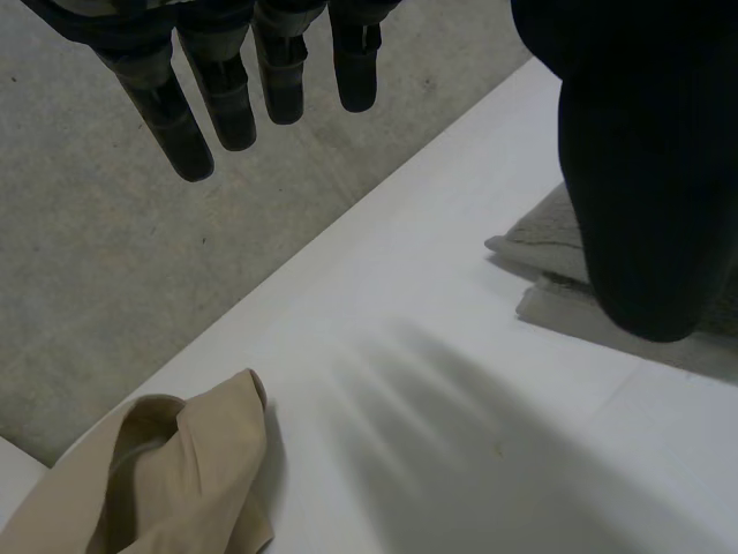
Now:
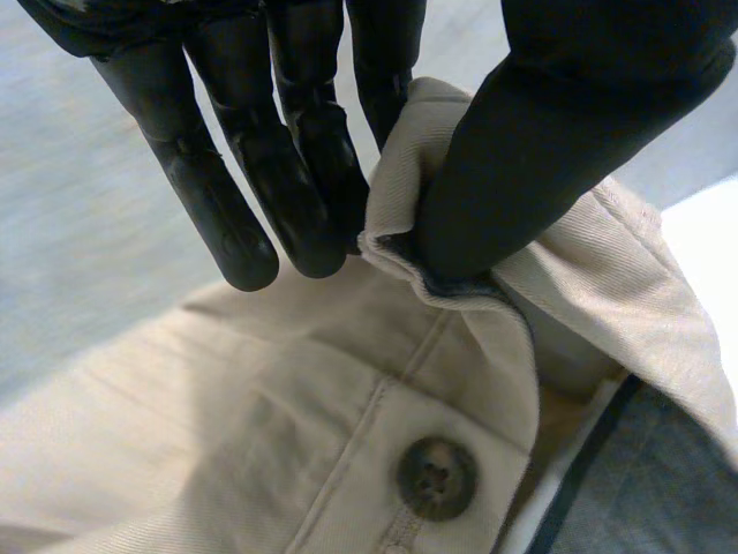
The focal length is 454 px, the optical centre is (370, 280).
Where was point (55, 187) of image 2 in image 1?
out of view
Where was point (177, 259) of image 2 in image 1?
[83, 191]
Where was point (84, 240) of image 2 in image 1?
out of view
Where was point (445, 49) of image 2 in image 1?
out of view
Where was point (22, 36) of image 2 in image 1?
out of view
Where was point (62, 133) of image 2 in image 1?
out of view
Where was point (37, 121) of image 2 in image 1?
out of view
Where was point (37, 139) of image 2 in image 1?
out of view
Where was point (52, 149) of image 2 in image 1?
out of view
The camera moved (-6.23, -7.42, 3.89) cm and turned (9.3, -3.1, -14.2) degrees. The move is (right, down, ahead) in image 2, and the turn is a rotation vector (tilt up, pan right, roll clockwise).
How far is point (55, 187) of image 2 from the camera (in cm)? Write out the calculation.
Match in image 1: out of view, so can't triangulate
Depth ≈ 51.8 cm
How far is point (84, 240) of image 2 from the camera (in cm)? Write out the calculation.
Match in image 1: out of view, so can't triangulate
Depth ≈ 53.4 cm
